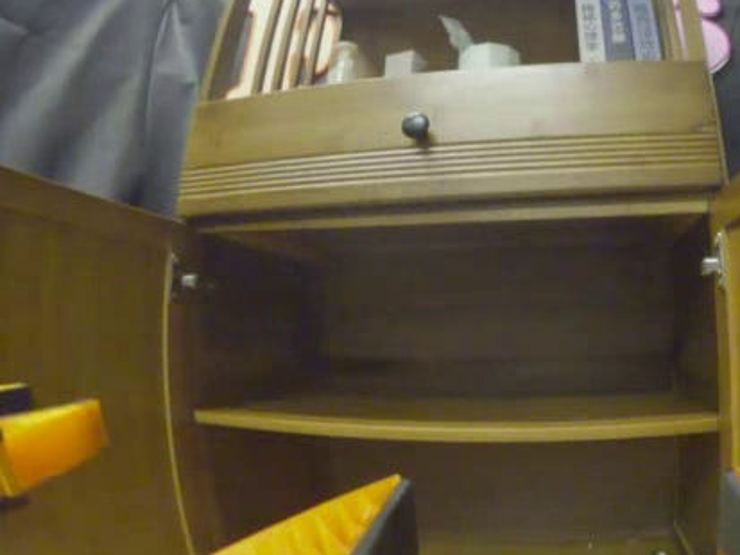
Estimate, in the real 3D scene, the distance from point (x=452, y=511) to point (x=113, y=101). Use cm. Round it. about 101 centimeters
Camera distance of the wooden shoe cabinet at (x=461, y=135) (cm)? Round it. about 52 centimeters
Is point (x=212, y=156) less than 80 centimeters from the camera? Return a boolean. true
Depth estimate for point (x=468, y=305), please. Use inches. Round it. about 33 inches
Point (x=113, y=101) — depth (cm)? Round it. about 100 centimeters
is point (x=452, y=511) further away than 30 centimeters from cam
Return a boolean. true
